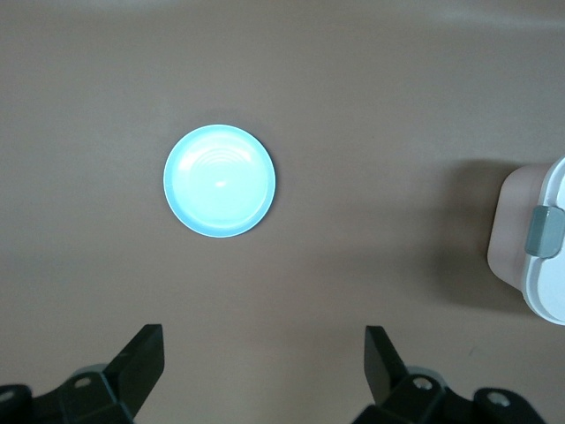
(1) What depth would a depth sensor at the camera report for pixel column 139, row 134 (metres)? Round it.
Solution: 0.57
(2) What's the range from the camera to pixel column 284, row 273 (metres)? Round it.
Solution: 0.60
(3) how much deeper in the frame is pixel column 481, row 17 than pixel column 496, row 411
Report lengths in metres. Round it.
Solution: 0.45
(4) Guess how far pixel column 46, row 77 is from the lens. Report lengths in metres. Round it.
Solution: 0.57
